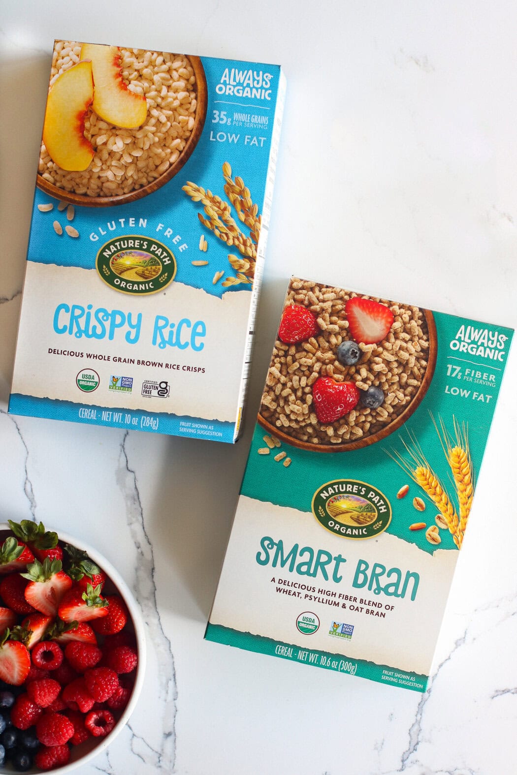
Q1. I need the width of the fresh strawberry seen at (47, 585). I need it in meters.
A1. Best guess: 0.029 metres.

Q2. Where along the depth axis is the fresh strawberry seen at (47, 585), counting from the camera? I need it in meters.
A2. It's about 0.566 metres away.

